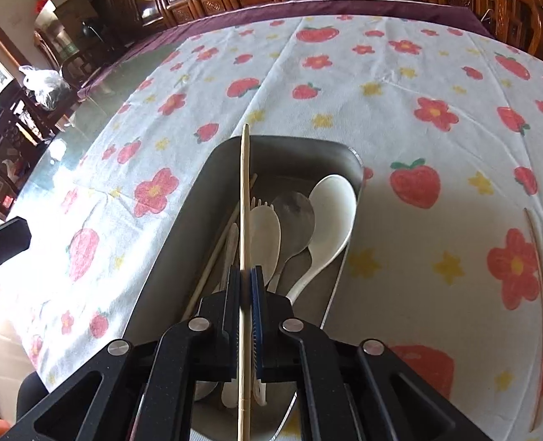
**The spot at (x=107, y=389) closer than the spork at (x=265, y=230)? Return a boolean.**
True

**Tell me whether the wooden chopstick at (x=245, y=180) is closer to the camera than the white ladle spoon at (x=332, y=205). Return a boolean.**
True

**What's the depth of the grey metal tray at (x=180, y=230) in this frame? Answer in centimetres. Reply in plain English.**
Looks like 18.5 centimetres.

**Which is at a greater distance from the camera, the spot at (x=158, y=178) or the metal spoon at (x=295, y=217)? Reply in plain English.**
The spot at (x=158, y=178) is deeper.

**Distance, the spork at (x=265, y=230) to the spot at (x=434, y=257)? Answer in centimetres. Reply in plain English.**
Straight line: 13.7 centimetres.

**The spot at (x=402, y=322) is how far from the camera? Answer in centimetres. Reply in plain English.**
The spot at (x=402, y=322) sits about 15.8 centimetres away.

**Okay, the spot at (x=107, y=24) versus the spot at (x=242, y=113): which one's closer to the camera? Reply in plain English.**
The spot at (x=242, y=113).

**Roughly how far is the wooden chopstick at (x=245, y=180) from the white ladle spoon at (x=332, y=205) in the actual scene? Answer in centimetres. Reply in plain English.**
Close to 6.7 centimetres.

